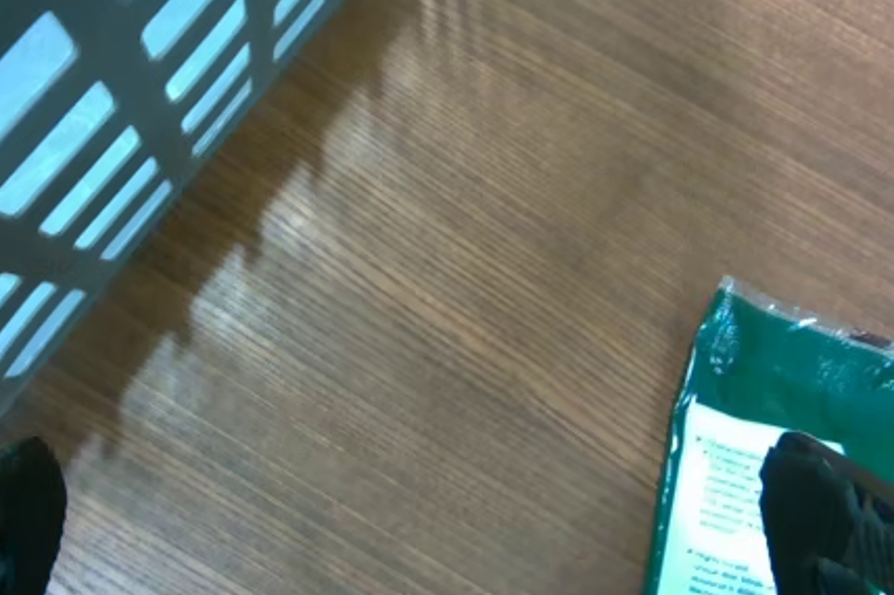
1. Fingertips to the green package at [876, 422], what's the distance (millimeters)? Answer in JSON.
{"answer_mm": 218}
